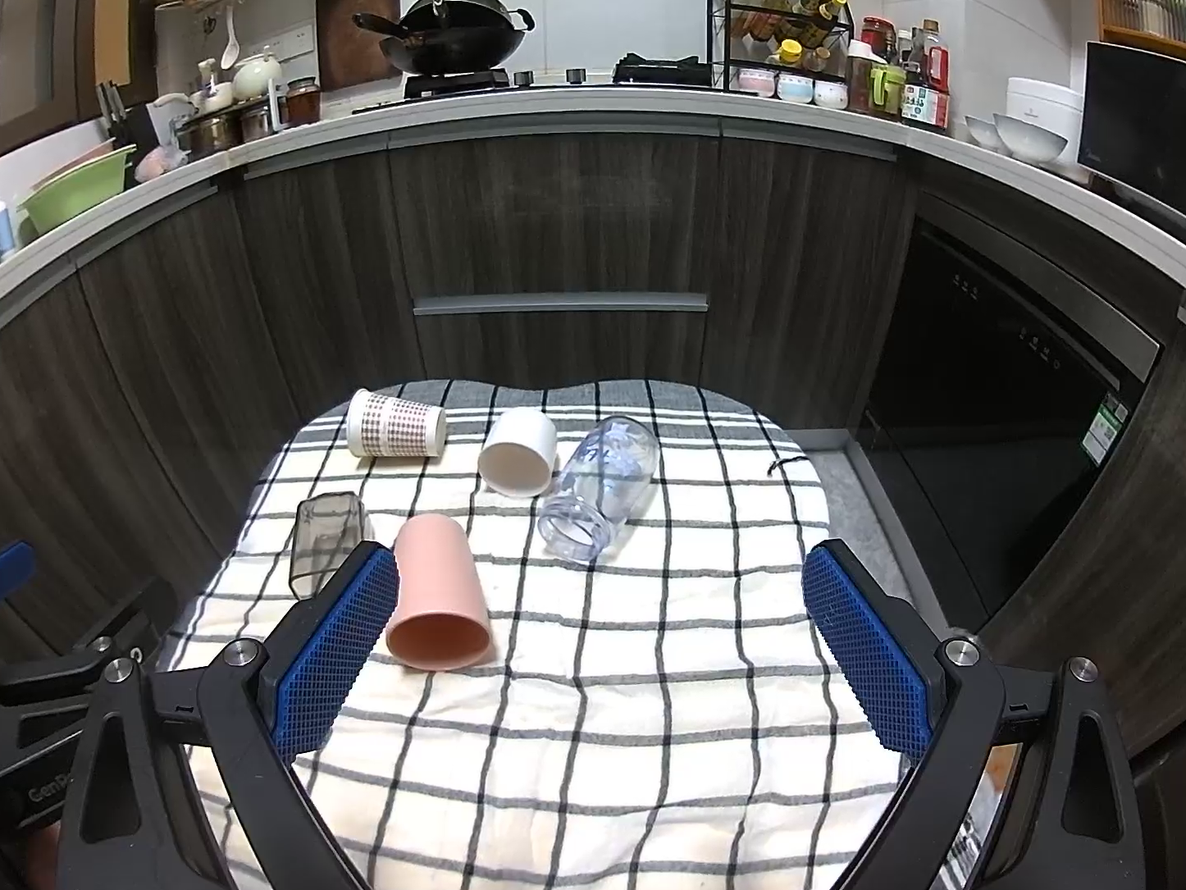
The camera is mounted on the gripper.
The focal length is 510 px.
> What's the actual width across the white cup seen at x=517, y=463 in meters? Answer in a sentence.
From the image, the width of the white cup seen at x=517, y=463 is estimated at 0.064 m.
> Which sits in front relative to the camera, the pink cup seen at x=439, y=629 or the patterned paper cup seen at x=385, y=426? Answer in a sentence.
Between the pink cup seen at x=439, y=629 and the patterned paper cup seen at x=385, y=426, the one that comes first in depth is the pink cup.
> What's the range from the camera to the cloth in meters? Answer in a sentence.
The camera is separated from the cloth by 0.282 m.
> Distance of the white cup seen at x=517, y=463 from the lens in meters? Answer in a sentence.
The distance from the camera to the white cup seen at x=517, y=463 is 0.444 m.
